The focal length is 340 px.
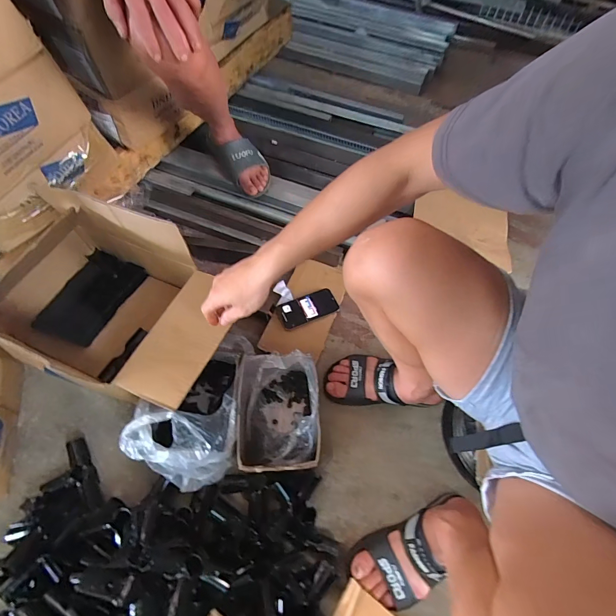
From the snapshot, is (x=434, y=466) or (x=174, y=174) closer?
(x=434, y=466)

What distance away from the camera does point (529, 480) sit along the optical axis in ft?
1.447

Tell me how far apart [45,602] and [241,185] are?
84.7cm

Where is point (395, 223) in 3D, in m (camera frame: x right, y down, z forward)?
(0.102, -0.097, 0.395)

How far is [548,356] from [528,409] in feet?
0.293

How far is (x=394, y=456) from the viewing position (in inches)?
27.14

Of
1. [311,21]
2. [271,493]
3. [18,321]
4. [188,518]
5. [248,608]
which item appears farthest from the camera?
[311,21]

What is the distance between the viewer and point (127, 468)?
652mm

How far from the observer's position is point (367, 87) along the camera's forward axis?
131.8cm

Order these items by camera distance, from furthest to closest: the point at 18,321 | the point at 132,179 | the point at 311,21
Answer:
the point at 311,21
the point at 132,179
the point at 18,321

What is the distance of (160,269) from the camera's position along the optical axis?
80.3 centimetres

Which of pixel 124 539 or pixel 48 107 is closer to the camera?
pixel 124 539

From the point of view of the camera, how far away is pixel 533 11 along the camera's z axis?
4.566 feet

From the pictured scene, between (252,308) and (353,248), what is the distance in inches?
7.24

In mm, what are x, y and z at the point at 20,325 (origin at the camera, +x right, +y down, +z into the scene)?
(-606, 37, 719)

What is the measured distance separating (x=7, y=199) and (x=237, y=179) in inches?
18.09

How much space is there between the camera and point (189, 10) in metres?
0.487

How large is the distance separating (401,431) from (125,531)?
0.525m

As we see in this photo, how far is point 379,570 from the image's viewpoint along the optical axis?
0.568 m

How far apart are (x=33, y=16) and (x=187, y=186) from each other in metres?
0.413

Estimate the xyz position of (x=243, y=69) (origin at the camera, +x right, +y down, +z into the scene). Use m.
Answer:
(-0.213, -0.790, 1.128)

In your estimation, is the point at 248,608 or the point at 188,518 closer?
the point at 248,608

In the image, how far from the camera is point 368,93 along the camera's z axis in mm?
1300
